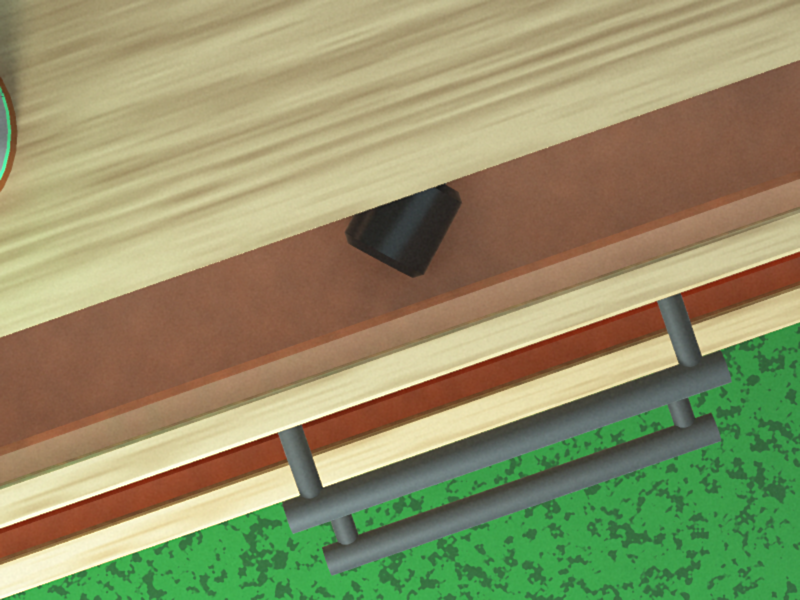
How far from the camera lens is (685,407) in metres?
1.007

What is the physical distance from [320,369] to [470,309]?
0.050 m

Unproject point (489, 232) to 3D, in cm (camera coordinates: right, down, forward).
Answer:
(3.0, -2.3, 94.5)

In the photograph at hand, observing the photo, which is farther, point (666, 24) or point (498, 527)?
point (498, 527)

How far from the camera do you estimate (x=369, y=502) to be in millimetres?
895

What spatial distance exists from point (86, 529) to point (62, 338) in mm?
73

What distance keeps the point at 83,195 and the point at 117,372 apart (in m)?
0.124

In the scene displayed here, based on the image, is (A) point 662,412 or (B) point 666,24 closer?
(B) point 666,24

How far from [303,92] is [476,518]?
0.751ft

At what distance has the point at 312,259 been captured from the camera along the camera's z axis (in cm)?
94.5

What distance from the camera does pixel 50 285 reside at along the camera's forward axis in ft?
2.744

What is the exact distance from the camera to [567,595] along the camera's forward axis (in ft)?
3.889

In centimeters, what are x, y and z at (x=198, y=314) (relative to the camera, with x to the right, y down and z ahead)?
(-6.8, 0.5, 94.6)

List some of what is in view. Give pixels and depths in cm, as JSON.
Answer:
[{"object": "plug", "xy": [406, 229], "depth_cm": 91.1}]

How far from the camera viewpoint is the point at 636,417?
118.3 centimetres

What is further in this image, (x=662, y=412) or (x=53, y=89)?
(x=662, y=412)

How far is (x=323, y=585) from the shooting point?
118.5cm

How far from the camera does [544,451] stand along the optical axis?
1183 millimetres
